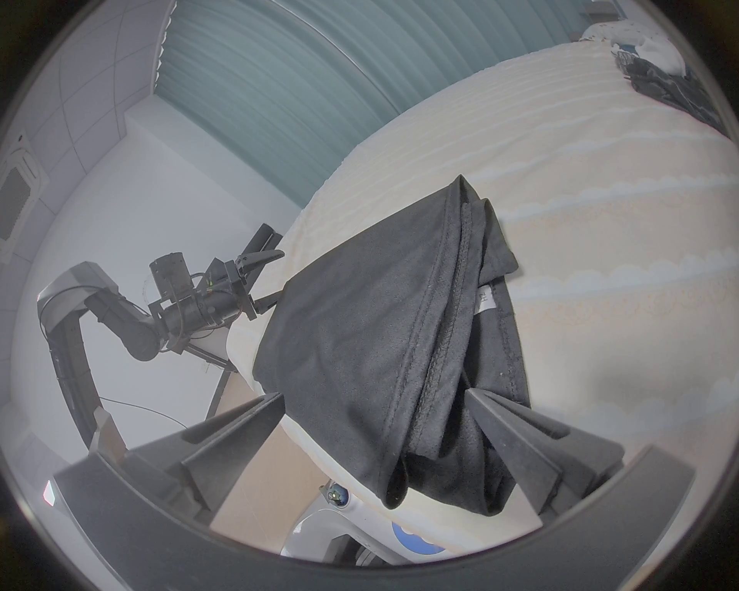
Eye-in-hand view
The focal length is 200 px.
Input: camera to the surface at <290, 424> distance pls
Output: Maybe 0.186 m.
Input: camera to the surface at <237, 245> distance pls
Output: Maybe 2.109 m.
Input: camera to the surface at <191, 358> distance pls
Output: Maybe 1.780 m.
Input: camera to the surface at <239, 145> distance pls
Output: Maybe 1.604 m.
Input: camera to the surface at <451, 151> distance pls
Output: Maybe 0.262 m.
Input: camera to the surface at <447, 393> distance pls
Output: Maybe 0.091 m.
